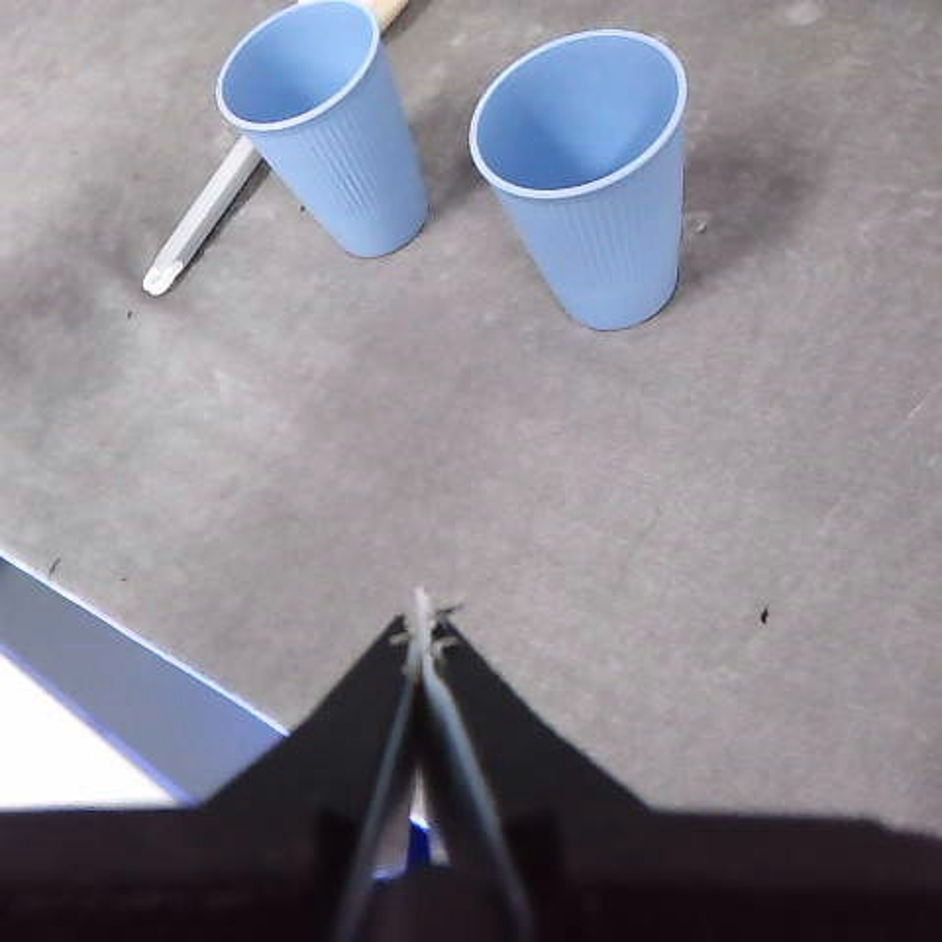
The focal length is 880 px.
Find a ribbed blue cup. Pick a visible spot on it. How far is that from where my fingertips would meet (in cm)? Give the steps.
Where the fingertips would meet: at (423, 638), depth ≈ 13.4 cm
Ribbed blue cup: at (305, 87), depth ≈ 45.2 cm
Ahead = object depth − fingertip depth = 45.2 − 13.4 = 31.8 cm
Right of the fingertips ≈ -6.0 cm
Down from the fingertips ≈ -22.0 cm
Distance = √(ahead² + right² + down²) = √(31.8² + (-6.0)² + (-22.0)²) = 39.1 cm
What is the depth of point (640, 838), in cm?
5.7
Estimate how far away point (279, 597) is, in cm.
41.7
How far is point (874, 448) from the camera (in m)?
0.352
